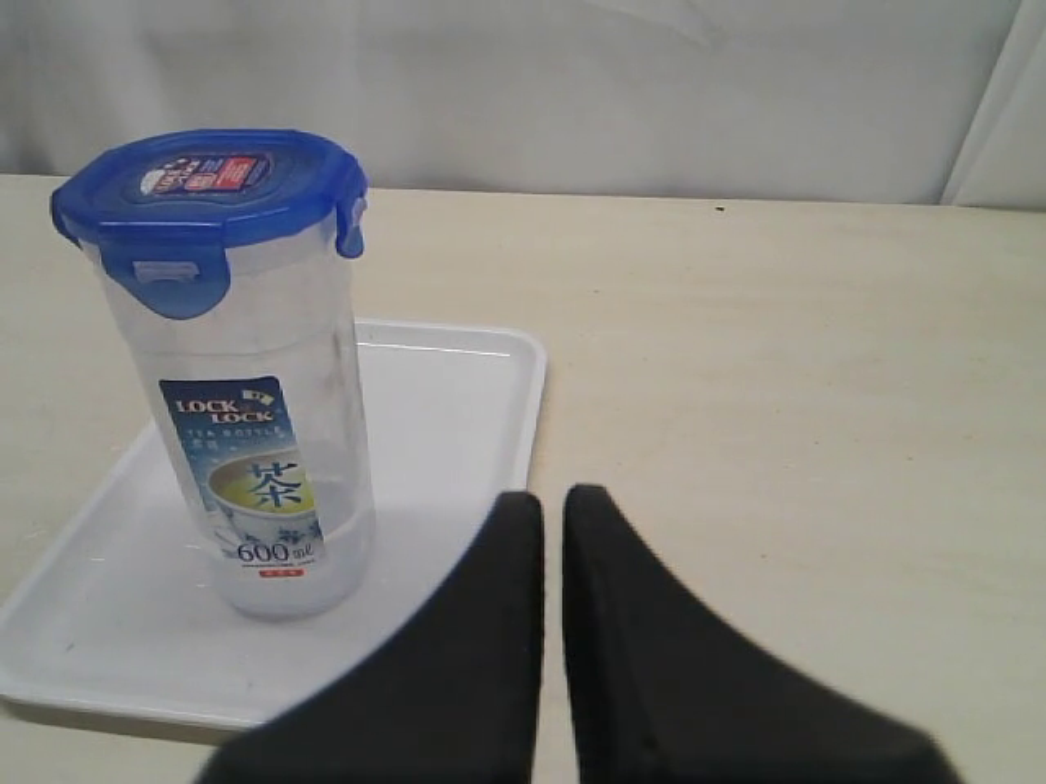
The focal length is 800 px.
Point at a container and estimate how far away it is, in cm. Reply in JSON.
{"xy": [216, 232], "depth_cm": 21.6}
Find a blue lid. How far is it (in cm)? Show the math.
Location: (160, 203)
Endpoints: (101, 252), (354, 158)
Apparent span = √((354 - 101)² + (252 - 158)²) = 270 px
Actual span ≈ 7.8 cm
Depth = focal length × actual span / apparent span = 800 × 7.8 / 270 = 23.1 cm
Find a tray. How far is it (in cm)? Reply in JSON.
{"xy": [118, 629], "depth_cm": 32.6}
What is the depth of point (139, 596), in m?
0.339
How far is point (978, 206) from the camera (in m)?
0.671
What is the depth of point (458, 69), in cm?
64.9
